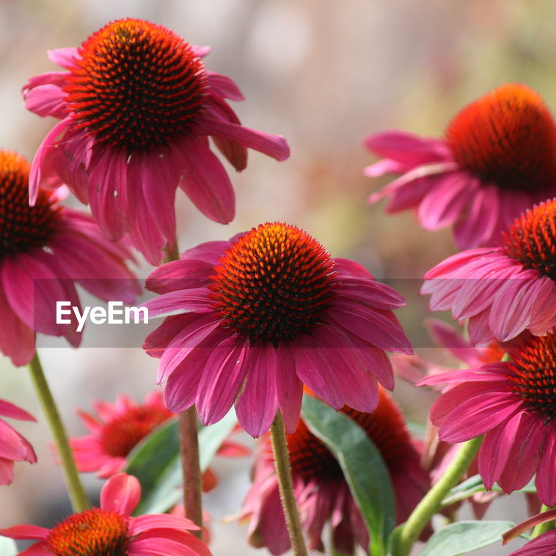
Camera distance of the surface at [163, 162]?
38.9 cm
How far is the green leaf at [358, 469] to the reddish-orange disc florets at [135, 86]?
12.8 cm
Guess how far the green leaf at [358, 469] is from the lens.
41.0 cm
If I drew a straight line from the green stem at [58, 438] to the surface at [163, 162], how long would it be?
8.4 cm
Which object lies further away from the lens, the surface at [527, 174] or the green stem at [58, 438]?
the surface at [527, 174]
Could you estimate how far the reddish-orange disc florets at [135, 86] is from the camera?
38.7 cm
